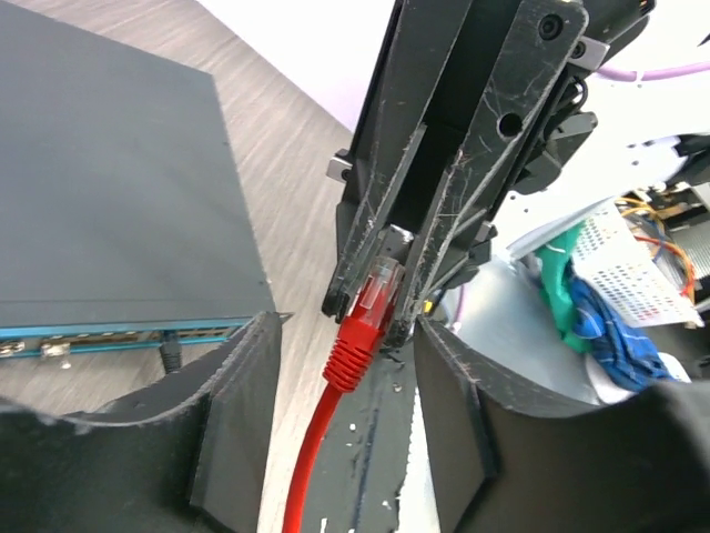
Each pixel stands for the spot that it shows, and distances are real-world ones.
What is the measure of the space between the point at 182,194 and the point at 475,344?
1.401 feet

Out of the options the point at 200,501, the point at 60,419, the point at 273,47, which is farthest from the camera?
the point at 273,47

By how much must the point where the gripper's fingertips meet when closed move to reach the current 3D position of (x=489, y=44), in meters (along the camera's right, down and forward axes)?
(0.050, -0.097, 0.003)

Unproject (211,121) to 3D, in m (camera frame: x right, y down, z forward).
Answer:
(-0.144, -0.147, 0.432)

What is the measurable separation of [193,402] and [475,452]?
1.85 inches

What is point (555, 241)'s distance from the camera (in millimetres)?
800

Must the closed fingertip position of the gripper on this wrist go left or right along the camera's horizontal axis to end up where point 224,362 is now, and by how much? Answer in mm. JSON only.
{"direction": "left", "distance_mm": 26}

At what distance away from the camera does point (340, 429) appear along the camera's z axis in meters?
0.394

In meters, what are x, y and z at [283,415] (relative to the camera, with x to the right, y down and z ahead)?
(-0.061, 0.123, 0.365)

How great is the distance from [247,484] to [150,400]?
0.121ft

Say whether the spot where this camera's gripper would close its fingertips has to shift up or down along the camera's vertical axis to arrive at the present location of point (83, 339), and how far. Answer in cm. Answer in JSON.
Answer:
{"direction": "down", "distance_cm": 2.7}

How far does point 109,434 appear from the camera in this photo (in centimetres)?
4.5

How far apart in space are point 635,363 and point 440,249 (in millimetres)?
913

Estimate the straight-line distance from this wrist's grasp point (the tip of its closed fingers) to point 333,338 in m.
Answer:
0.300

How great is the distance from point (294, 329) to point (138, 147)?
0.209 m

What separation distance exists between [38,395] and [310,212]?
1.083 ft

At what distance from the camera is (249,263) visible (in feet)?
1.215

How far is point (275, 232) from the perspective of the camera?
1.548 ft

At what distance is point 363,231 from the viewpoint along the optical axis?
0.452 feet

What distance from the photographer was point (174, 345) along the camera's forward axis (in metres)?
0.304

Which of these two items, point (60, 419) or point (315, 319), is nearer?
point (60, 419)

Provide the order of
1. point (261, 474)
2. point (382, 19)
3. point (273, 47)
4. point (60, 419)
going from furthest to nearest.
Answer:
1. point (273, 47)
2. point (382, 19)
3. point (261, 474)
4. point (60, 419)

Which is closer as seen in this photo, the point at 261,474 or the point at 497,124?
the point at 261,474

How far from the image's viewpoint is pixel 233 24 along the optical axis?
24.82 inches

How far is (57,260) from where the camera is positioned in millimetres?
273

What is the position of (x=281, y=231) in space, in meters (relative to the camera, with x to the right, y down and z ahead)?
(-0.082, -0.041, 0.478)

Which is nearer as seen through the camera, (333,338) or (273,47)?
(333,338)
